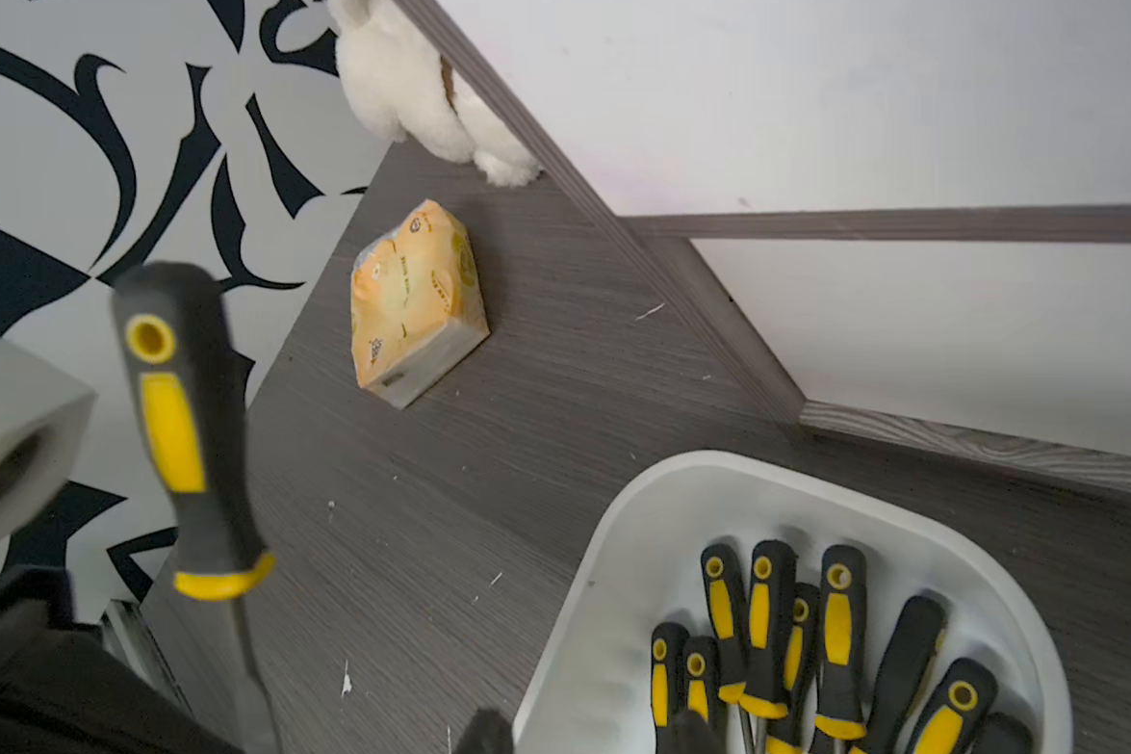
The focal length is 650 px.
Prompt: Tell me the width of the yellow tissue pack in the real world.
A) 11.4 cm B) 20.8 cm C) 38.0 cm
Response: A

Prompt: How far back from the lens is the yellow tissue pack?
A) 46.5 cm B) 65.4 cm
Response: A

